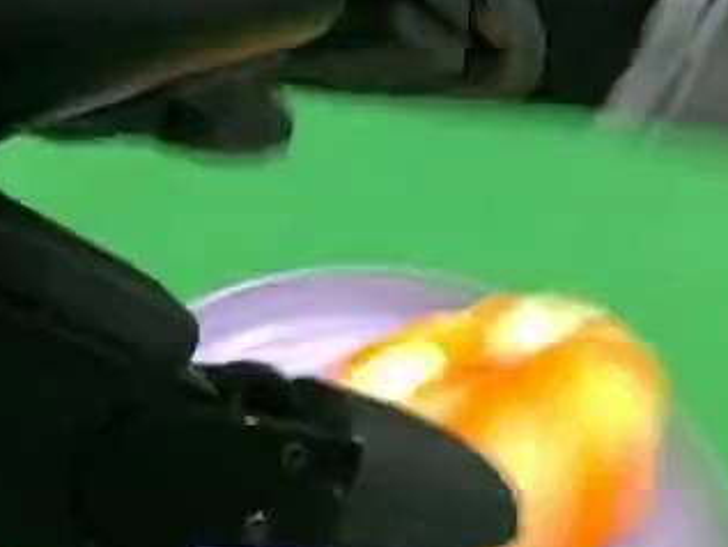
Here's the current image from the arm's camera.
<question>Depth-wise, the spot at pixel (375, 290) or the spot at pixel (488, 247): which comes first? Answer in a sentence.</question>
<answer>The spot at pixel (375, 290) is closer to the camera.</answer>
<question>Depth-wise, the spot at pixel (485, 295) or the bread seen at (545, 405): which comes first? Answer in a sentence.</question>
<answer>The bread seen at (545, 405) is closer to the camera.</answer>
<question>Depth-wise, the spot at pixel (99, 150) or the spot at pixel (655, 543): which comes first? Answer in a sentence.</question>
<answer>The spot at pixel (655, 543) is closer to the camera.</answer>
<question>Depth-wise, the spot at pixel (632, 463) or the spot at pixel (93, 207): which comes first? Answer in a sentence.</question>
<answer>The spot at pixel (632, 463) is closer to the camera.</answer>
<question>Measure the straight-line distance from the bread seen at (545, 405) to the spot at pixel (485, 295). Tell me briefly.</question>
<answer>Estimated: 9.6 centimetres.</answer>
